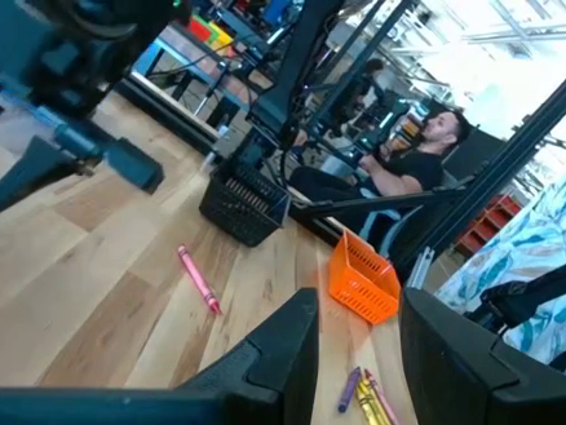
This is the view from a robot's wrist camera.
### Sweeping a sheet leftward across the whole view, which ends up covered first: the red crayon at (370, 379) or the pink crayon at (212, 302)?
the red crayon

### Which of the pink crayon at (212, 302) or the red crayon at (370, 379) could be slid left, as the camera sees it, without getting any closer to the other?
the pink crayon

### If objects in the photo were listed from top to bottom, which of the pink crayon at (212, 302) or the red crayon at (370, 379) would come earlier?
the pink crayon

